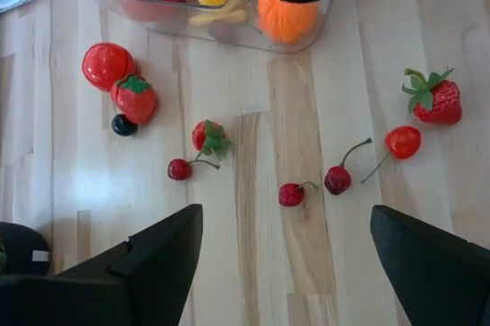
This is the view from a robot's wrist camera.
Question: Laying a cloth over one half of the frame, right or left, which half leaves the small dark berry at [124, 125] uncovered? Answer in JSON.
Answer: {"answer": "right"}

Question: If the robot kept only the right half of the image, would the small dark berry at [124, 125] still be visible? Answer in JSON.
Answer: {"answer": "no"}

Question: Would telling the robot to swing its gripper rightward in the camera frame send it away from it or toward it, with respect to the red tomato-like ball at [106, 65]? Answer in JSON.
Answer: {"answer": "away from it"}

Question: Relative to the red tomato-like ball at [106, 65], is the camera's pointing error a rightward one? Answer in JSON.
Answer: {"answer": "yes"}

